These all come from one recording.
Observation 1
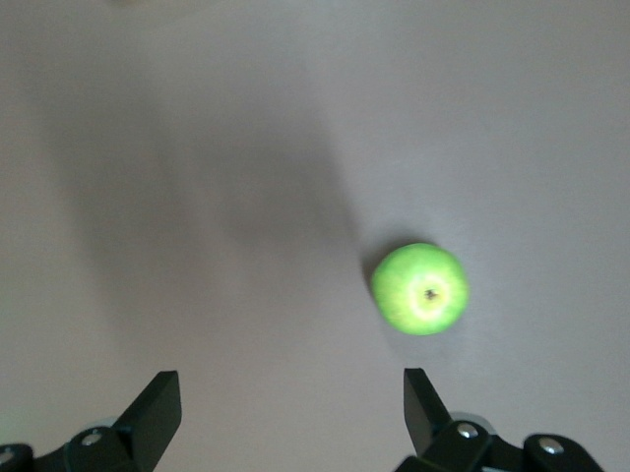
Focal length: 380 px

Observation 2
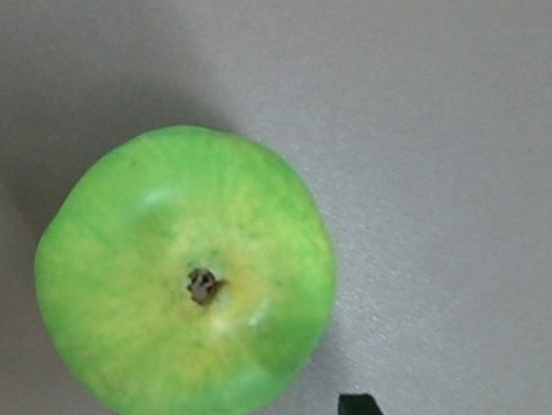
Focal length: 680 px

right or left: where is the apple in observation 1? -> right
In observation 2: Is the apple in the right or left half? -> left
